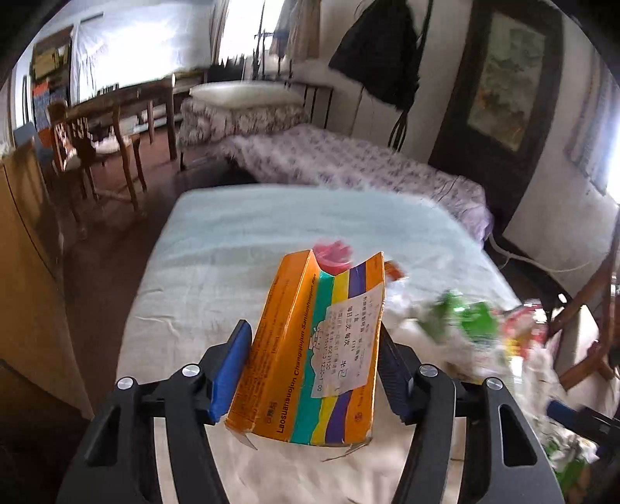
Measured from the camera, the bed at pixel [233, 240] is 254 mm away.
The straight-line distance between the orange striped box at pixel [314, 349] and the bed at pixel [233, 240] is 185 mm.
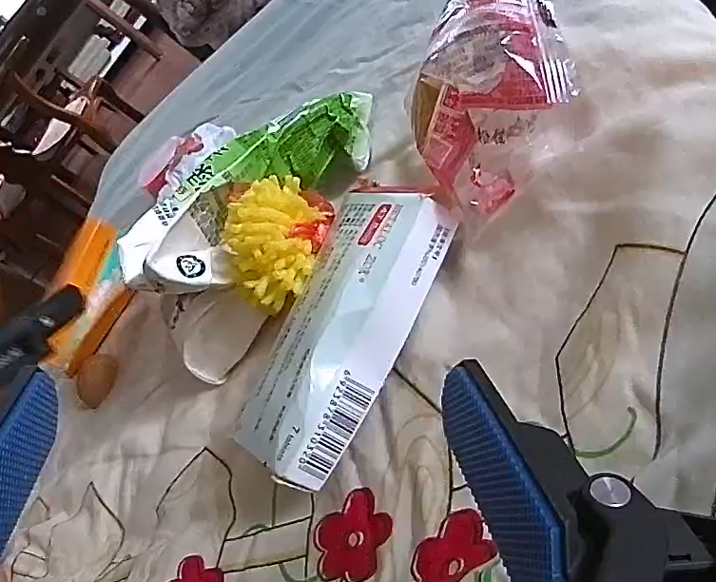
Measured from the camera, the yellow tuft at pixel [269, 256] is 212 mm away.
The straight-line distance between the barcode at pixel [339, 425] and the green bag at pixel [277, 160] is 124 mm.
